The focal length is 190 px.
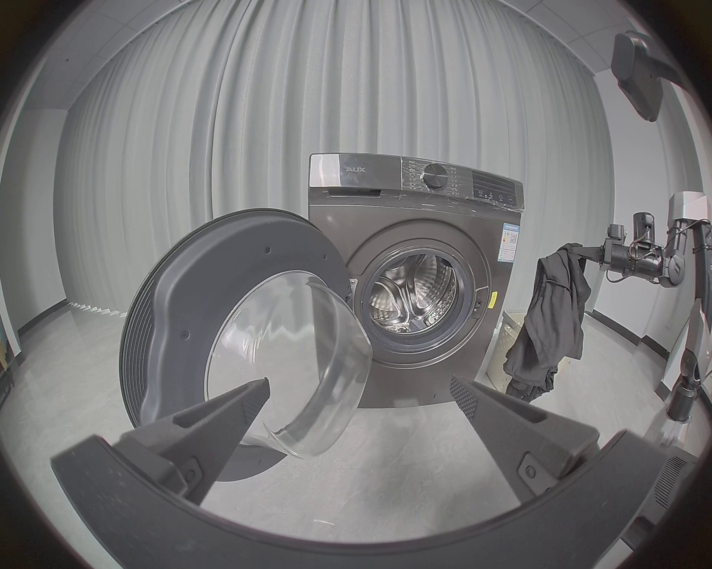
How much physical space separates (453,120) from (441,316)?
1046 mm

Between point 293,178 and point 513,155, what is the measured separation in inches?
50.51

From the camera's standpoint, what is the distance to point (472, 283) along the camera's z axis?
0.508 m

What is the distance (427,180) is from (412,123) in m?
0.710

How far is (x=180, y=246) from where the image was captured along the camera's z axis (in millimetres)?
144

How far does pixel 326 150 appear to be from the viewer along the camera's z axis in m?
0.813

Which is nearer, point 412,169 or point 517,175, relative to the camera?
point 412,169

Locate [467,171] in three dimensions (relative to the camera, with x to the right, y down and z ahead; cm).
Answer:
(28.2, -28.4, 39.9)

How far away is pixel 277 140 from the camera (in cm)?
76.2

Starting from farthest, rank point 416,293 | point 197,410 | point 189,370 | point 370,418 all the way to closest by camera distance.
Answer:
point 416,293 → point 370,418 → point 189,370 → point 197,410

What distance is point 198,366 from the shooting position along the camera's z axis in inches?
5.98

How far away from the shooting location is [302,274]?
0.945 ft

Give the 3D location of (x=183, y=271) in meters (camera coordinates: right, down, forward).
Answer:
(-0.152, -0.011, 0.135)

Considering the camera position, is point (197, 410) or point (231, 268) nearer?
point (197, 410)

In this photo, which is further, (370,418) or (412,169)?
(370,418)

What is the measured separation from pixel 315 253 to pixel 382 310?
59.3 centimetres

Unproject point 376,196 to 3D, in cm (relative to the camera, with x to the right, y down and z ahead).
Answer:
(4.8, -20.2, 42.1)

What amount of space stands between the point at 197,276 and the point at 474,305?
0.639 m

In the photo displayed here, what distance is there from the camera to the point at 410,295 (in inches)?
32.66

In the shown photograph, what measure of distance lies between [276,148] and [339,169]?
65.5cm

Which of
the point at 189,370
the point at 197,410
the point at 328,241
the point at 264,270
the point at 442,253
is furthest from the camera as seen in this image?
the point at 442,253

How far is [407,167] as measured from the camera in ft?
1.306

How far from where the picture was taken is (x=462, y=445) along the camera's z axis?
49.7 centimetres
